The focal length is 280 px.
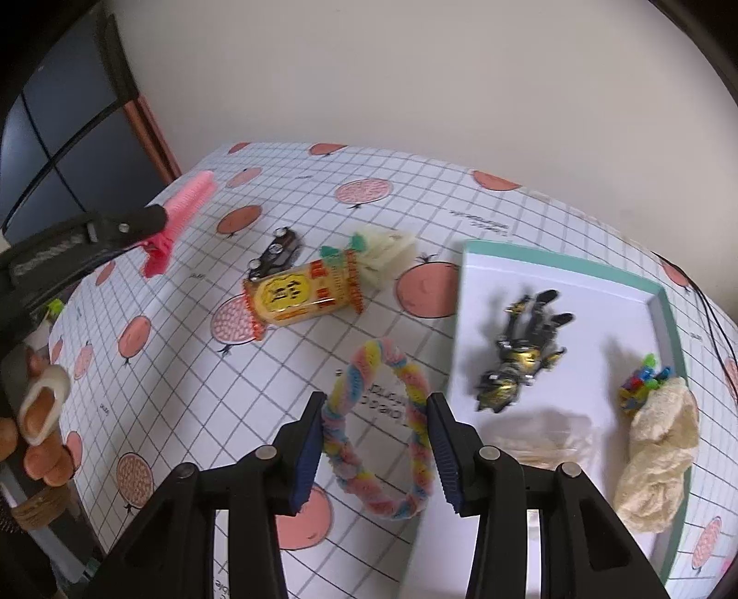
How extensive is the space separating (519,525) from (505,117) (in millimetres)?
427

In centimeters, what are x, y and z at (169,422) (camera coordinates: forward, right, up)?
(20.5, -19.1, -9.2)

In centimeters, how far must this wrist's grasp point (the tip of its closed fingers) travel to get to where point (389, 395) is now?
7.2

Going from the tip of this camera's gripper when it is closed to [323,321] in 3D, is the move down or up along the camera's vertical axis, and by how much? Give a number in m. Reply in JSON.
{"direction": "up", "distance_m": 0.039}

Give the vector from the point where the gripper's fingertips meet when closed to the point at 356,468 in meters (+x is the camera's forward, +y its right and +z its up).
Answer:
(-0.014, -0.009, -0.027)

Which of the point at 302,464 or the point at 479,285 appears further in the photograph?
the point at 479,285

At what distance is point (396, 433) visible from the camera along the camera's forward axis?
184 mm

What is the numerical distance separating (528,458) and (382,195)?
31.3 centimetres

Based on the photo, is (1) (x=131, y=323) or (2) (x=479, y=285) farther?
(1) (x=131, y=323)

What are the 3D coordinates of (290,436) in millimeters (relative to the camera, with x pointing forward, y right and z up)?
(84, -27, -36)

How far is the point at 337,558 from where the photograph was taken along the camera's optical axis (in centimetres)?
14.1

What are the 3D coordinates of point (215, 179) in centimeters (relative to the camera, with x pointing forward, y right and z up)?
(45.4, -32.0, 29.6)

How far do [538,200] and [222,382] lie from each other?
40.6 cm

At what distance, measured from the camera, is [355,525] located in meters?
0.153

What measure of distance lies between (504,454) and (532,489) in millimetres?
15

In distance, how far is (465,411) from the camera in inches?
7.14

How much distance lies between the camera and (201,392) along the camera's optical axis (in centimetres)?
21.8

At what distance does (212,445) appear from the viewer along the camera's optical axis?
0.192m

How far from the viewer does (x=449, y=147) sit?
0.358 m

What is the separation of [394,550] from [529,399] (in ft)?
0.461

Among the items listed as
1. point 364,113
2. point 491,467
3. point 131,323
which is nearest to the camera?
point 491,467

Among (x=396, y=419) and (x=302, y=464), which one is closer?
(x=302, y=464)

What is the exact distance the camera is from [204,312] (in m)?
0.266

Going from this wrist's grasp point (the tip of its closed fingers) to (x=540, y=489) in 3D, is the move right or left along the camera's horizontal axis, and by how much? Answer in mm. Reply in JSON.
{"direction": "right", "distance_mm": 47}

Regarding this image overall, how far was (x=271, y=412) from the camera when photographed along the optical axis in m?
0.202

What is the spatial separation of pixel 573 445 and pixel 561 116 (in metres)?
0.374

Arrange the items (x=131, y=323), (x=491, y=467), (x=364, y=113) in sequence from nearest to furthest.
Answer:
1. (x=491, y=467)
2. (x=131, y=323)
3. (x=364, y=113)
